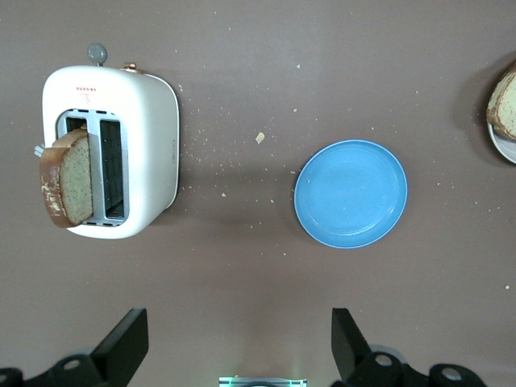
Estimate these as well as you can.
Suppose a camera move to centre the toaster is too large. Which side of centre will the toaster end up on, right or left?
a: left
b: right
b
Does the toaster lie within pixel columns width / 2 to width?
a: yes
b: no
b
